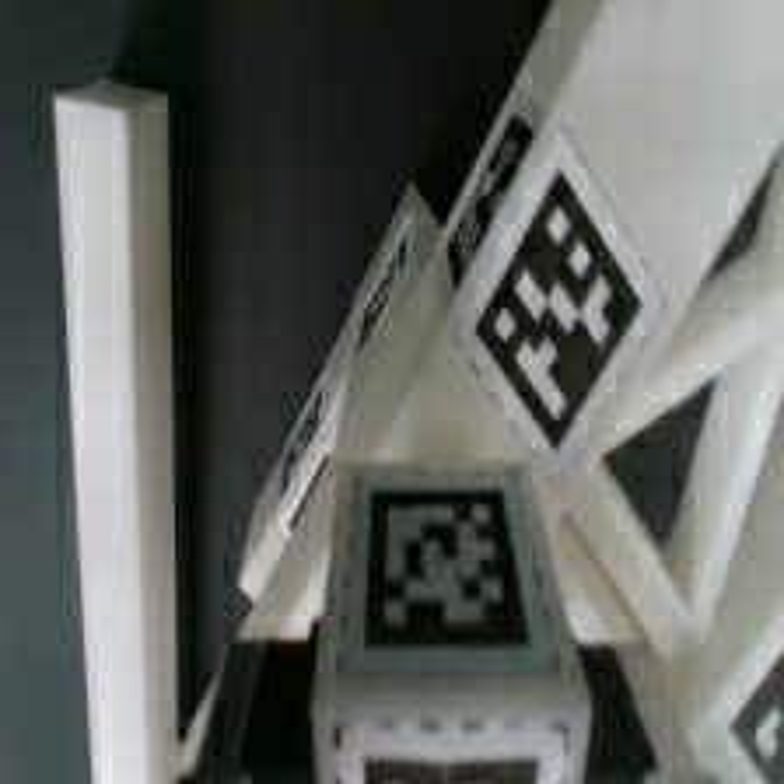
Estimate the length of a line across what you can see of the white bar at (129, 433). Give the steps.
Real span ≈ 3.0 cm
Edges: (74, 435), (168, 433)
Apparent span = √((168 − 74)² + (435 − 433)²) = 94 px
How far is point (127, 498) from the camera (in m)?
0.180
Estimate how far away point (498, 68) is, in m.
0.181
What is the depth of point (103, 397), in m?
0.172
